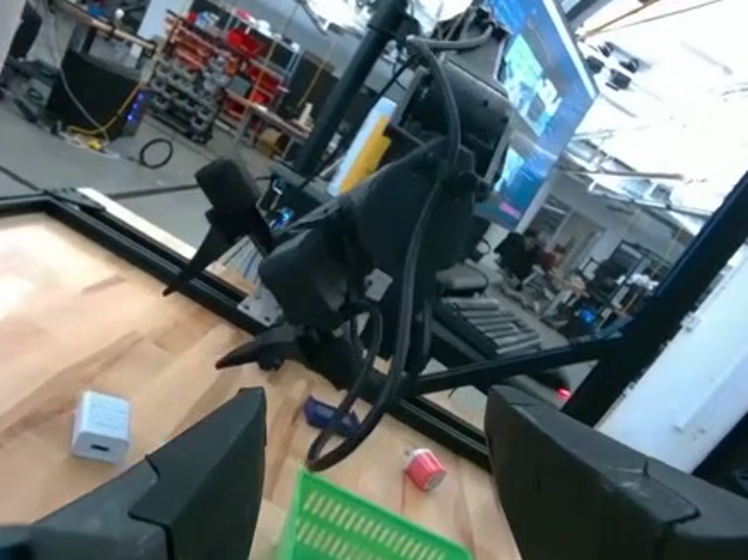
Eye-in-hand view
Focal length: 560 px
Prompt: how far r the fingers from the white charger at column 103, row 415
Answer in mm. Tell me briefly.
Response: Roughly 342 mm.

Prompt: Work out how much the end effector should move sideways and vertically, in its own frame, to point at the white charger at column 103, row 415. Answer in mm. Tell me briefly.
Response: Shift 175 mm left and 151 mm down.

